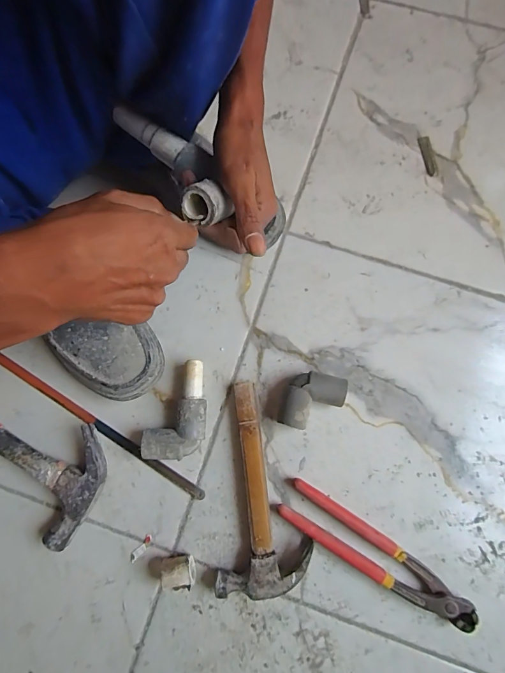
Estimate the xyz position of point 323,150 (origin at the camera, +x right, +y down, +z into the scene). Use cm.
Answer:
(9.7, -25.4, 49.4)

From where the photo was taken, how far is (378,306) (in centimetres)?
45.2

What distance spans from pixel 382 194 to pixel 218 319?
273 mm

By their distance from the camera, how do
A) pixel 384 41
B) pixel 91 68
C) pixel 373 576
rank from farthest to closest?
pixel 384 41
pixel 373 576
pixel 91 68

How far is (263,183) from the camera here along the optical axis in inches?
11.45

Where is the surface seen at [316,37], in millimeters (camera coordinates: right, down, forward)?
(94, -439, 532)

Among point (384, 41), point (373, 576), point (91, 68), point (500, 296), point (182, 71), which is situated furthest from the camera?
point (384, 41)

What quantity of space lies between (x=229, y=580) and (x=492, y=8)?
2.752 ft

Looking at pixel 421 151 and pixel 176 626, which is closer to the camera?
pixel 176 626

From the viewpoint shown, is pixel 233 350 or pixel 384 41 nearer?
pixel 233 350

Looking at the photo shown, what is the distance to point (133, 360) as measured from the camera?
393 mm

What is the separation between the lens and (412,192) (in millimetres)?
478

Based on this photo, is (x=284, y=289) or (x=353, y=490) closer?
(x=353, y=490)

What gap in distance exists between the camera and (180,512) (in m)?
0.410

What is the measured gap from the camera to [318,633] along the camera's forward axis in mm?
384

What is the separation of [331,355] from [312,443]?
106 millimetres

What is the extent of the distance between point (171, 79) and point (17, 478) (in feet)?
1.436

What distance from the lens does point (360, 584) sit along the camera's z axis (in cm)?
39.2

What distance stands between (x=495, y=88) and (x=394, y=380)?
0.442 metres

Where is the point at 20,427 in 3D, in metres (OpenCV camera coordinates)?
(-0.277, 0.108, 0.432)

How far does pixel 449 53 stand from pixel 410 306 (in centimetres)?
37.8

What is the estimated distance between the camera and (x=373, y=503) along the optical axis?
16.04 inches

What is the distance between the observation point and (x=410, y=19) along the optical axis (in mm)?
531
